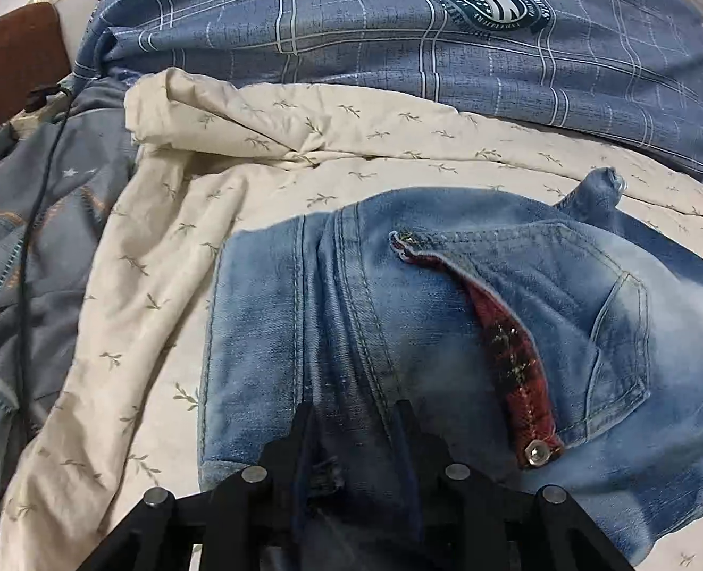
Question: Check which of pixel <544, 120> and the metal button at <536, 450> is farther from the camera.
Answer: pixel <544, 120>

Question: Which is closer: the cream leaf-print quilt at <164, 283>, pixel <347, 110>?
Answer: cream leaf-print quilt at <164, 283>

Question: What distance is there between the cream leaf-print quilt at <164, 283> and the metal button at <536, 450> (mm)? Number only.
Answer: 223

Question: What's the depth to pixel <545, 178> (mm)? Number only.
Answer: 256

Question: What's nearer the camera in this picture, pixel <606, 438> or pixel <528, 497>?
Answer: pixel <528, 497>

Question: I'm wondering how far pixel <164, 443> is from pixel <606, 438>. [mm] Number only.
Answer: 200

Question: depth from camera for pixel <164, 443>
[mm] Number only.
Answer: 130

Question: Has pixel <161, 363> got more than 400 mm of space between it and the camera? Answer yes or no.
Answer: No.

